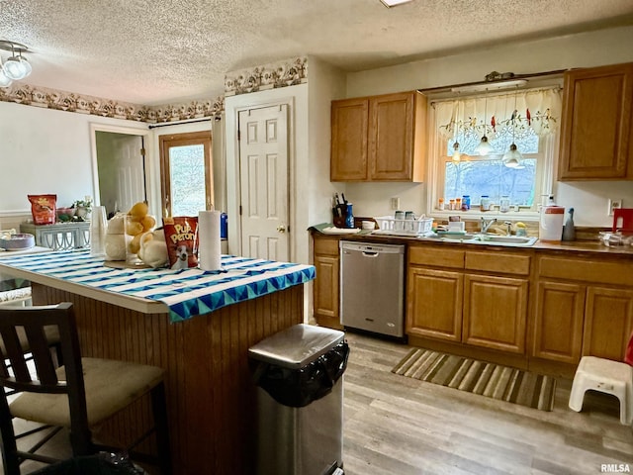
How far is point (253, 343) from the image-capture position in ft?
5.66

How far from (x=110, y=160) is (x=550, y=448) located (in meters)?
6.44

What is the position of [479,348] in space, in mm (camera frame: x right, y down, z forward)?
(1254, 858, 3141)

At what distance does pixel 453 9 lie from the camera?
270 cm

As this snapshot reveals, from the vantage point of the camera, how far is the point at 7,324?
1215mm

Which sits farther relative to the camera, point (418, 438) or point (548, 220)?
point (548, 220)

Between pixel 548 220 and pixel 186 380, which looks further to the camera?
pixel 548 220

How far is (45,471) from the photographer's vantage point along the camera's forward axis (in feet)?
3.28

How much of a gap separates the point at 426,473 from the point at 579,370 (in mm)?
1247

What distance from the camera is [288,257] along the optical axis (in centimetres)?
400

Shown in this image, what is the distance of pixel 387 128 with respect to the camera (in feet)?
12.2

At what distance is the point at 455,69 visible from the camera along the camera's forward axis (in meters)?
3.65

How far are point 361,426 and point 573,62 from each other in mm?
3131

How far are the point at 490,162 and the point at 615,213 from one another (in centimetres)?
105

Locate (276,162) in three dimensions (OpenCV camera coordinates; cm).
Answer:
(-39, -73, 397)

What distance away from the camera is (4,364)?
1.36 metres

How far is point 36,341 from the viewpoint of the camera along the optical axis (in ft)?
4.00

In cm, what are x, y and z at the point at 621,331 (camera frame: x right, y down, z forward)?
(194, 60, 259)

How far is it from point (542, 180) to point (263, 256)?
8.73ft

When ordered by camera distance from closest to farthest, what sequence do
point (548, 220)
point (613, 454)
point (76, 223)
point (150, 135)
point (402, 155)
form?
1. point (613, 454)
2. point (548, 220)
3. point (402, 155)
4. point (76, 223)
5. point (150, 135)

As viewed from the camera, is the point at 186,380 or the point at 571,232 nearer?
the point at 186,380

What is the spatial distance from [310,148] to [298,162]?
0.57 feet

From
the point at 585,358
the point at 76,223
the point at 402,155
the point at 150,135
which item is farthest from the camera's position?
the point at 150,135
